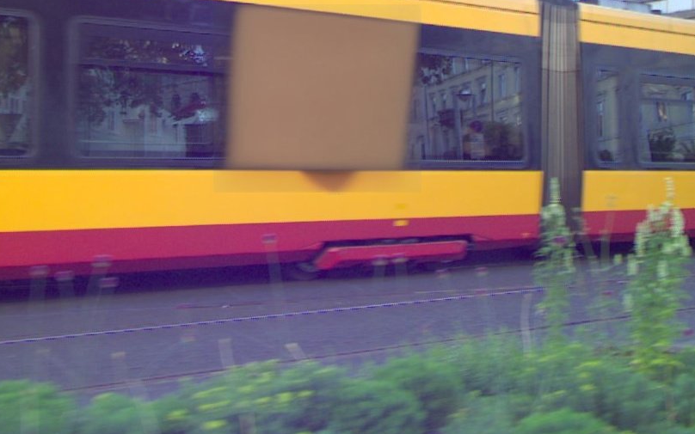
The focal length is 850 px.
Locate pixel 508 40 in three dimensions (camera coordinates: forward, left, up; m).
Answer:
(10.23, -1.91, 2.04)

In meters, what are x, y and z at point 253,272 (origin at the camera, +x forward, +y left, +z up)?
(8.71, 0.98, -0.55)

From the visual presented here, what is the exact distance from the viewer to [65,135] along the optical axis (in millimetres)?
7261

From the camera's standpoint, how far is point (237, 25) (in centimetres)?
816

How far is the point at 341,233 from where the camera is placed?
9.07 meters

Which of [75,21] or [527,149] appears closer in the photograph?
[75,21]

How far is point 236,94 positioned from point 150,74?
219cm

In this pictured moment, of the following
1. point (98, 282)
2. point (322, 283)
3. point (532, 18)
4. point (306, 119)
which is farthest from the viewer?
point (532, 18)

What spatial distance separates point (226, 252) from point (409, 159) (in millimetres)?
2376

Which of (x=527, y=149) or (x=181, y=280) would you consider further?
(x=527, y=149)

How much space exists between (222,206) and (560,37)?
528 centimetres

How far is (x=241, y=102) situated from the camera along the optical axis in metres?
8.26

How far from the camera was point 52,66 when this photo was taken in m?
7.68

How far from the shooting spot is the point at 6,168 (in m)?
6.95

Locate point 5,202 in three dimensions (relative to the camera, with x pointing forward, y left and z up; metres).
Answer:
(6.96, 2.90, 0.11)

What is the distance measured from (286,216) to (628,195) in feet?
17.7

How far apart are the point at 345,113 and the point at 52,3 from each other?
12.3 feet

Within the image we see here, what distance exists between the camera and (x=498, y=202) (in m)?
10.3

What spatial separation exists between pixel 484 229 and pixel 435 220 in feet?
7.76

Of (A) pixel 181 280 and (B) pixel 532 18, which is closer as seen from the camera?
(A) pixel 181 280

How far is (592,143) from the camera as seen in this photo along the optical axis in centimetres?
1141

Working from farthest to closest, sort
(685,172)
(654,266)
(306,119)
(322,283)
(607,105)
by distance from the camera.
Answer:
(685,172) → (607,105) → (306,119) → (322,283) → (654,266)

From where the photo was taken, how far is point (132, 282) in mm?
7946
